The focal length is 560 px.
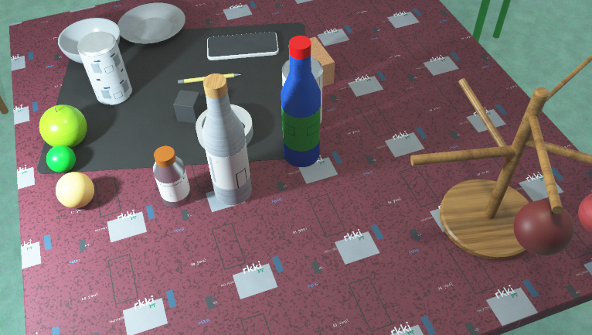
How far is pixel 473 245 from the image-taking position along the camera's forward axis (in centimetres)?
81.3

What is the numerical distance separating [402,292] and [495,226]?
6.97 inches

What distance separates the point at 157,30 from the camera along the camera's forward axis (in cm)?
117.0

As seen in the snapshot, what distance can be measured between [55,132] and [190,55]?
1.060 feet

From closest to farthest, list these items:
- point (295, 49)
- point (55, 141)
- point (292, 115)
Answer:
point (295, 49)
point (292, 115)
point (55, 141)

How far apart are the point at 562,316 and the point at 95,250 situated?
1387 millimetres

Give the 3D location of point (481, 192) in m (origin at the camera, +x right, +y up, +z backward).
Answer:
(0.287, -0.038, -0.874)

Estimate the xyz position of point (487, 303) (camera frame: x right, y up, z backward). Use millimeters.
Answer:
(260, -185, -770)

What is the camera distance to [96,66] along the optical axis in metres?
0.96

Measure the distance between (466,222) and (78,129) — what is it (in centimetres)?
64.0

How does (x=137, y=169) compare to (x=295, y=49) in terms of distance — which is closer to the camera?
(x=295, y=49)

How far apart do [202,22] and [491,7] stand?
6.111 ft

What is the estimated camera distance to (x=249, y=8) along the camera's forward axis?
1.22 m

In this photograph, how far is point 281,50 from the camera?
1125mm

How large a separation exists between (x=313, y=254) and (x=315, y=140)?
185 mm

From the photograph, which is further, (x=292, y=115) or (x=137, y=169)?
(x=137, y=169)

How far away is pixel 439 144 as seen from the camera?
95.8 centimetres

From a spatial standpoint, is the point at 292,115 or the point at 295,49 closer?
the point at 295,49

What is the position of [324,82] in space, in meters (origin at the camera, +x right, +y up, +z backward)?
(0.054, 0.158, -1.047)

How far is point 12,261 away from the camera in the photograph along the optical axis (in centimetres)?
180.2

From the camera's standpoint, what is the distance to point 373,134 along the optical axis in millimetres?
976

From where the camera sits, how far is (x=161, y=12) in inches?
47.27

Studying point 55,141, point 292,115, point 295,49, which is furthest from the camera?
point 55,141
